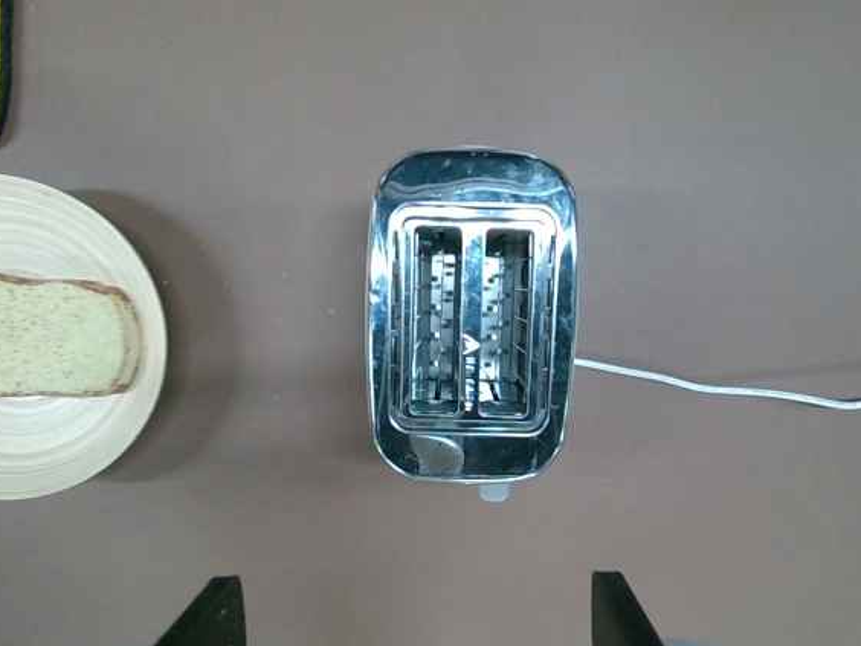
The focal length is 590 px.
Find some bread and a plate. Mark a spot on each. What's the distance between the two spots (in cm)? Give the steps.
Bread: pixel (58, 336), depth ≈ 58.4 cm
Plate: pixel (31, 446), depth ≈ 60.7 cm
Gap in the image plane ≈ 12.1 cm
Depth gap = 60.7 - 58.4 = 2.3 cm
Distance = √(gap in the image plane² + depth gap²) = √(12.1² + 2.3²) = 12.3 cm
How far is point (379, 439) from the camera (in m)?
0.446
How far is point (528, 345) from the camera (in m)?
0.443
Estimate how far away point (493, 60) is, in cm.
57.9
